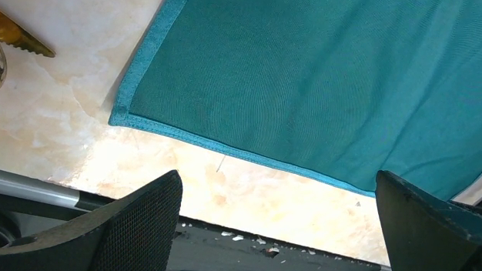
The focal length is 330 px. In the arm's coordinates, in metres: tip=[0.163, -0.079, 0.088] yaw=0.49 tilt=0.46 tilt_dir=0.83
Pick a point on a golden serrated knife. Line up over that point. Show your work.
Golden serrated knife: pixel (5, 28)
Where the gripper would land: (225, 91)
Gap right in the image ≈ -0.089 m
Gap up in the image ≈ 0.056 m
Image right, in the arm's axes = (cos(yaw), sin(yaw)) = (cos(0.49), sin(0.49)) = (0.882, 0.471)
Image up, in the arm's axes = (-sin(yaw), cos(yaw)) = (-0.471, 0.882)
Move = gap right × image right + gap up × image up = -0.089 × (0.882, 0.471) + 0.056 × (-0.471, 0.882) = (-0.105, 0.007) m
New position = tip + move = (0.163, -0.079) + (-0.105, 0.007) = (0.058, -0.072) m
Distance to move = √((-0.105)² + 0.007²) = 0.105 m
Lined up already (within 0.02 m)? 0.105 ≥ 0.02, so no
